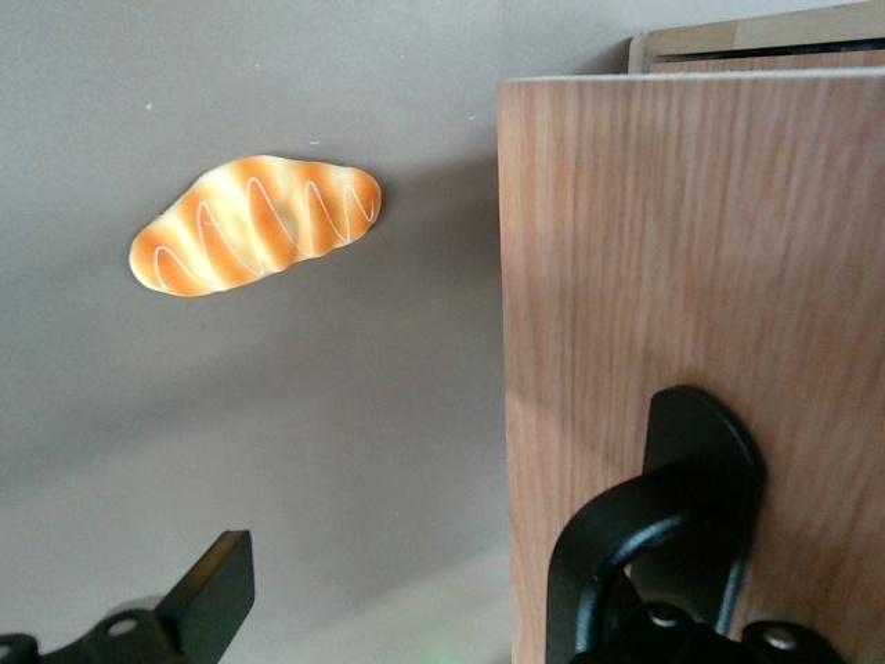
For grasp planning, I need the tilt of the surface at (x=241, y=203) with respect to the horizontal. About 23°
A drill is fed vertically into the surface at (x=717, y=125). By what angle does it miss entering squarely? About 83°
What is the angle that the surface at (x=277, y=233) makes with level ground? About 13°
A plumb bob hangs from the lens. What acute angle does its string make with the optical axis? About 30°
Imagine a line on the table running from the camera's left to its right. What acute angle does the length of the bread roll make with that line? About 15°
